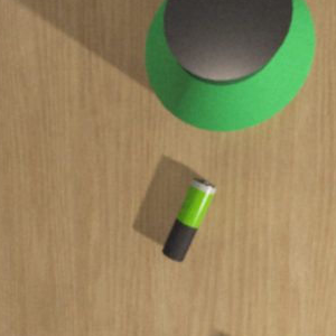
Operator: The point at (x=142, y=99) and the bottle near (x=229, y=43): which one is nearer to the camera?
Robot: the bottle near (x=229, y=43)
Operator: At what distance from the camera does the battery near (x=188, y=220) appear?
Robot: 226 millimetres
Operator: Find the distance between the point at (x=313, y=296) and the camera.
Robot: 236 millimetres
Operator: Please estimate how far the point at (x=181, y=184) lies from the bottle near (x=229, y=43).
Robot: 149 millimetres
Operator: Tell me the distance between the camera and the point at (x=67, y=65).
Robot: 241 millimetres
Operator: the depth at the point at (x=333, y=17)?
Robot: 219 millimetres
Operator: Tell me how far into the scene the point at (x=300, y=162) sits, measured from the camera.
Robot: 229 millimetres
